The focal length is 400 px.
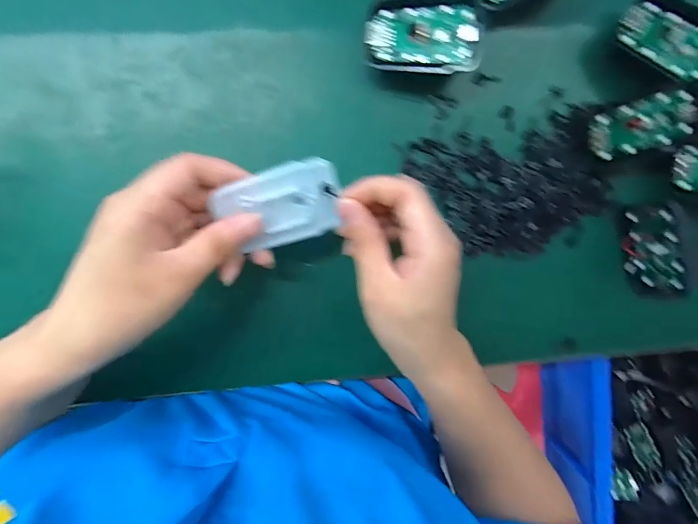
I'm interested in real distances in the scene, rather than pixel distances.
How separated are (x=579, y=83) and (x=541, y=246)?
12.4cm

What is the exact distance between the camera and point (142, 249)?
19.6cm

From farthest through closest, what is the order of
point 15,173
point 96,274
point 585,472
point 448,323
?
point 585,472, point 15,173, point 448,323, point 96,274

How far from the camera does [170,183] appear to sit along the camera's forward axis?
0.203 m

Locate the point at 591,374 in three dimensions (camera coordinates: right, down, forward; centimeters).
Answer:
(28.3, 13.1, 45.0)

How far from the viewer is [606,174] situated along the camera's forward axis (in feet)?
0.923

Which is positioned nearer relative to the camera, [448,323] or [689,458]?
[448,323]

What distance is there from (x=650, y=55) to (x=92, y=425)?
41.1cm

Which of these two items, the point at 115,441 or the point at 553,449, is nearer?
the point at 115,441

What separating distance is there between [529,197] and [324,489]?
231 millimetres

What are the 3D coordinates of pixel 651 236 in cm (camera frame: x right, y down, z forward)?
(22.0, -1.9, 27.8)

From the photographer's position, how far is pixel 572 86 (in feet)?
0.944

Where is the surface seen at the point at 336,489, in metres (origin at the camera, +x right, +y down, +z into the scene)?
(-0.005, 0.103, 0.181)

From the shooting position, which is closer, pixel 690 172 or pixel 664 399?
pixel 690 172

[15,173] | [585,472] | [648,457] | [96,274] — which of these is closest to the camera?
[96,274]

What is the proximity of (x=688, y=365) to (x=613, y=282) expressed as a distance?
345 mm

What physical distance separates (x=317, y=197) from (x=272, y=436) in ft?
0.429

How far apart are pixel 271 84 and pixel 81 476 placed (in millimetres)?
250

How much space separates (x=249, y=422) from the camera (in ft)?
0.711

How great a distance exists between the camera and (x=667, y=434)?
0.549 meters

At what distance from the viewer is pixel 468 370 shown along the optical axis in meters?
0.253

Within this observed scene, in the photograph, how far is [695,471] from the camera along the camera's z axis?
1.849 ft

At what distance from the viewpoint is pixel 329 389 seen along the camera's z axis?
11.90 inches
